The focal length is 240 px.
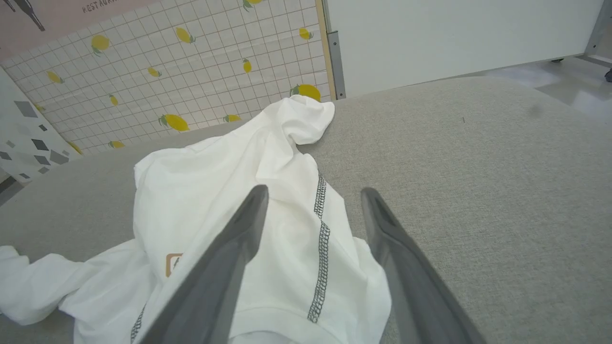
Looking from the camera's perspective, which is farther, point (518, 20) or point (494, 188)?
point (518, 20)

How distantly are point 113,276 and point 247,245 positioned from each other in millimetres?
230

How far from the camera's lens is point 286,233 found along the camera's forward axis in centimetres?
19.9

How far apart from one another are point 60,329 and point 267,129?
0.962ft

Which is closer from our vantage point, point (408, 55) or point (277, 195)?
point (277, 195)

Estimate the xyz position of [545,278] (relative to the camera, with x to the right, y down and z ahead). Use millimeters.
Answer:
(164, 75, 155)

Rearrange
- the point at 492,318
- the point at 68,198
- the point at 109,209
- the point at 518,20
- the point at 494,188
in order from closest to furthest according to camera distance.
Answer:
the point at 492,318 → the point at 494,188 → the point at 109,209 → the point at 68,198 → the point at 518,20

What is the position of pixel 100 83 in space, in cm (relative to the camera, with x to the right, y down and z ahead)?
(-82.8, -34.7, 91.6)

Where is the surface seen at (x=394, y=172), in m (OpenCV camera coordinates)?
(0.096, 0.002, 0.261)

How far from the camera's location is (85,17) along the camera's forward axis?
30.43 inches

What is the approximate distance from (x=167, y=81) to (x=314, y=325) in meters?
1.042

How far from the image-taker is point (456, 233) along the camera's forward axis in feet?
0.634

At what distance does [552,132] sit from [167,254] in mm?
428

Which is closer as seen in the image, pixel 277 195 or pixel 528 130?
pixel 277 195

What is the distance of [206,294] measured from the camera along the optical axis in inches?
2.45

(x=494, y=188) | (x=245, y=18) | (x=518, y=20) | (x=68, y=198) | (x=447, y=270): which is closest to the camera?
(x=447, y=270)

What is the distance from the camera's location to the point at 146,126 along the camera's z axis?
1039 mm

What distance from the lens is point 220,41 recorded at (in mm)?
833

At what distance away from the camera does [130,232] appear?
274mm

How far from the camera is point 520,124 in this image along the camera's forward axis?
28.4 centimetres

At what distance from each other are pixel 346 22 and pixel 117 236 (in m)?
0.996

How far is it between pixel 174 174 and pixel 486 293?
302 mm

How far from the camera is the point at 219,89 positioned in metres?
0.937
